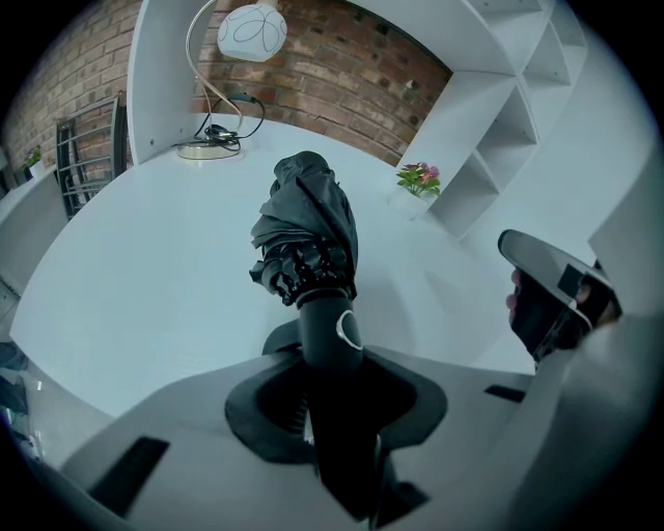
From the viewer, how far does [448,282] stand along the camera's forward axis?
12.59 inches

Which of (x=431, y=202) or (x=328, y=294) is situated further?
(x=431, y=202)

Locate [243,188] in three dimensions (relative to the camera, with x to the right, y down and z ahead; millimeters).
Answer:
(-139, -126, 214)

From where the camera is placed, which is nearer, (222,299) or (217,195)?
(222,299)

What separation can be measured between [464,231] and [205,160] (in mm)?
837

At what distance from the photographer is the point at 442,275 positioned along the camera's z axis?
324mm

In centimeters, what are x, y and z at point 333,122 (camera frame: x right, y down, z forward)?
(0.8, -50.4, 43.1)

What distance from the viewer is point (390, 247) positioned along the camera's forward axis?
11.51 inches

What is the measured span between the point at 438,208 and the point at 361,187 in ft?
1.511

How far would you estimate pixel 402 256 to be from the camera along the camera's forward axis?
0.290 metres

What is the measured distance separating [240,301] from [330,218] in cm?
11.2

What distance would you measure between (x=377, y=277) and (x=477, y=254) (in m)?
0.712

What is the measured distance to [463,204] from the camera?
1.653 ft

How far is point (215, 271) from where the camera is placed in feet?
0.451

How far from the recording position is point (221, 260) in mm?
146

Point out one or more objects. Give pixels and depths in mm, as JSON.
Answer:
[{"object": "canopy", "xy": [306, 224], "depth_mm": 99}]

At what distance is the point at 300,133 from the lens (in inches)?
15.87

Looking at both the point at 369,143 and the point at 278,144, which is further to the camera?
the point at 369,143
